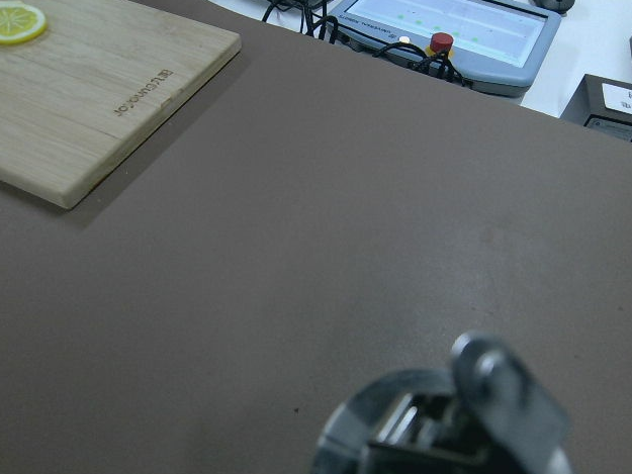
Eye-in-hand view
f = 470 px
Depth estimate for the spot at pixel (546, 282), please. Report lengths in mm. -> 315 millimetres, roughly.
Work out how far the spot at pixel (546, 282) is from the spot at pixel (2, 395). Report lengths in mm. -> About 335 millimetres, straight-line.
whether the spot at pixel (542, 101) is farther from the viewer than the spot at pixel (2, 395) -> Yep.
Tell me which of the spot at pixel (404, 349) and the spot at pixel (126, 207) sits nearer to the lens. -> I'd say the spot at pixel (404, 349).
